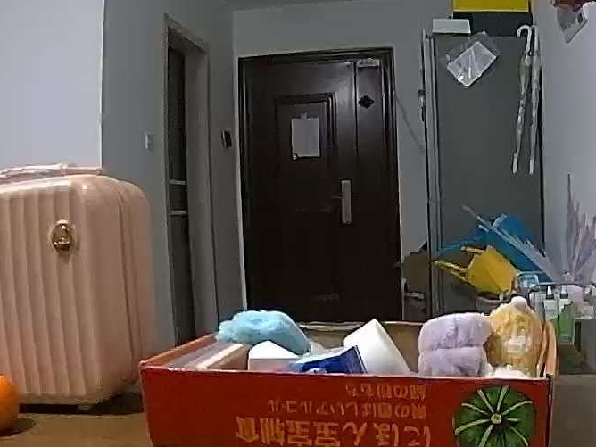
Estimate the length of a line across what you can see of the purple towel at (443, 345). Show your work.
True span ≈ 5.2 cm
Edges: (418, 345), (484, 345)
Span in pixels = 484 - 418 = 66 px
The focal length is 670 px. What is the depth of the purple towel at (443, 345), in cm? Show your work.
Distance from the camera = focal length * true span / span in pixels = 670 * 5.2 / 66 = 52.8 cm
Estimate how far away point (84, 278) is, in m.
0.602
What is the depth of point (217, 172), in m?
4.399
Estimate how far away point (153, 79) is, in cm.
328.5
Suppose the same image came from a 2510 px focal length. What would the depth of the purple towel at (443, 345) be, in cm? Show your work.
Distance from the camera = focal length * true span / span in pixels = 2510 * 5.2 / 66 = 197.8 cm
